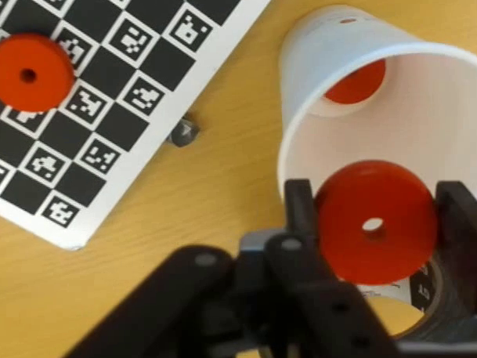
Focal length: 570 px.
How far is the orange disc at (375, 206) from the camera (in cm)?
17.1
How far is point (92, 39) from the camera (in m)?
0.27
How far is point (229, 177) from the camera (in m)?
0.33
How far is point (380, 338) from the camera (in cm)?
8.9
